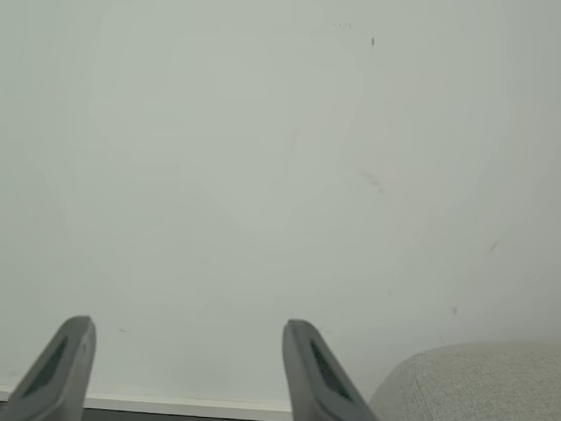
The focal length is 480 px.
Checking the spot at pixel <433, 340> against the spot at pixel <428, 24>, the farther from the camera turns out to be the spot at pixel <433, 340>.
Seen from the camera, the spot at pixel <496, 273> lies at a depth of 67 cm.
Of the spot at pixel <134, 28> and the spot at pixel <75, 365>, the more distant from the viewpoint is the spot at pixel <134, 28>.
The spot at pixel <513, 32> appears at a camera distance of 59 cm.
